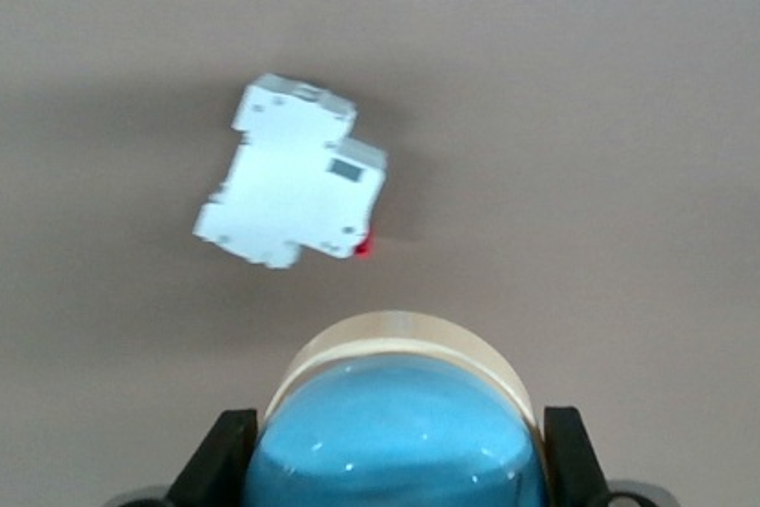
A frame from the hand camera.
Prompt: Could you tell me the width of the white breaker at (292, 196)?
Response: 0.062 m

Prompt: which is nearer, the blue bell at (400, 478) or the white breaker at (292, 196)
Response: the blue bell

